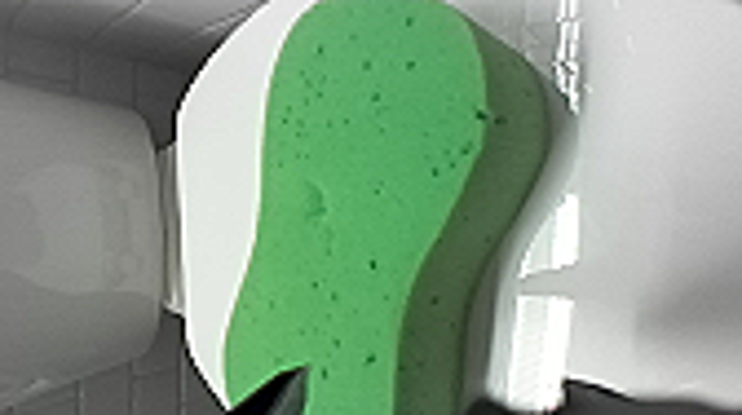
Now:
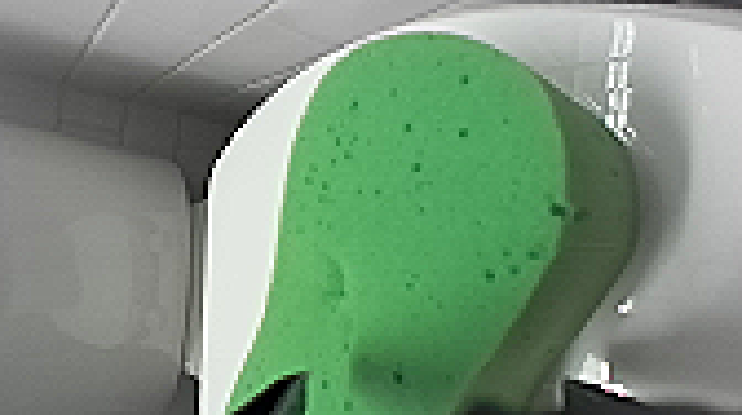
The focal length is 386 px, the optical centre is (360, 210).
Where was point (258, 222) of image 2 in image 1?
[227, 162]
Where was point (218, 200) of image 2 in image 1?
[187, 145]
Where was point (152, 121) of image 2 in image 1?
[107, 69]
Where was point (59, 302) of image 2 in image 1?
[32, 250]
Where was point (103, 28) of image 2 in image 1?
out of view
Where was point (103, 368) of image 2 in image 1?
[83, 312]
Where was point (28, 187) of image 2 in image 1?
out of view
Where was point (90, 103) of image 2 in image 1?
[37, 50]
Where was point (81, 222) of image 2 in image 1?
[45, 171]
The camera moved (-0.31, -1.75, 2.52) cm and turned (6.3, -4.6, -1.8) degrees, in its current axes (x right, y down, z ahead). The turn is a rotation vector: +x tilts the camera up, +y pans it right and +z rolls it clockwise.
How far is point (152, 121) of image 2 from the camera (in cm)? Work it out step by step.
In image 1: (107, 69)
Lens distortion: small
With the camera's turn undone = (107, 69) rotated by (-6.3, 4.6, 1.8) degrees = (160, 114)
Parallax in x = 160 - 152 = 8 px, too small to triangulate
Estimated depth ≈ 55.7 cm
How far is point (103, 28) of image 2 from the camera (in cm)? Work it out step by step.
In image 1: out of view, so can't triangulate
Estimated depth ≈ 34.8 cm
